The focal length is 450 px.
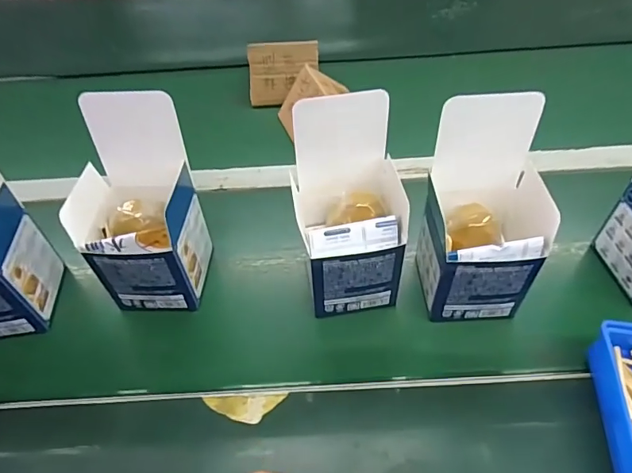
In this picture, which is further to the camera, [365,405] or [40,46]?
[40,46]

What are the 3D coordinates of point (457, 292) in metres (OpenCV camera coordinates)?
(0.122, 0.048, 0.386)

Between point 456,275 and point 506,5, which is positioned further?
point 506,5

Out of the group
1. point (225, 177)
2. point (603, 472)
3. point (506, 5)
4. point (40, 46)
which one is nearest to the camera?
point (603, 472)

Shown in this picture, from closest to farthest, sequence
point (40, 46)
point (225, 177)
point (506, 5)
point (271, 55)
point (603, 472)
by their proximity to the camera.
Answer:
1. point (603, 472)
2. point (225, 177)
3. point (271, 55)
4. point (506, 5)
5. point (40, 46)

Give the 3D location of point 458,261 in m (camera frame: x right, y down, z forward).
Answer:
(0.113, 0.020, 0.356)

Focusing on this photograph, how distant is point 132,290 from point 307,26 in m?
0.690

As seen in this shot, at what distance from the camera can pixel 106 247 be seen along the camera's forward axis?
38.2 cm

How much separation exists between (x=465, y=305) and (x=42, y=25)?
0.992 m

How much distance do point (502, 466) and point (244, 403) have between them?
0.208 m

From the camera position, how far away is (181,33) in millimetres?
910

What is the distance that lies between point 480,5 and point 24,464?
36.47 inches

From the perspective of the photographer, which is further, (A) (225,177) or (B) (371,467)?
(A) (225,177)

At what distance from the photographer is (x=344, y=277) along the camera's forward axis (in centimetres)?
38.8

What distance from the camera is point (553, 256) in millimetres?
469

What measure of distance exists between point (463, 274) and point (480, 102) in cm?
13.6

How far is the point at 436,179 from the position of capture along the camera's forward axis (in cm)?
39.4

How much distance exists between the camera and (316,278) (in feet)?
1.263

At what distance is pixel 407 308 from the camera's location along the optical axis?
1.489ft

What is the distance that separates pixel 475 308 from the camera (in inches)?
16.01

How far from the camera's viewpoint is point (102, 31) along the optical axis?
0.927m

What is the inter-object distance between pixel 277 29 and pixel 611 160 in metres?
0.649

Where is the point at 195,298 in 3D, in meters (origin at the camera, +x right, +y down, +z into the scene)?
(-0.117, 0.061, 0.436)
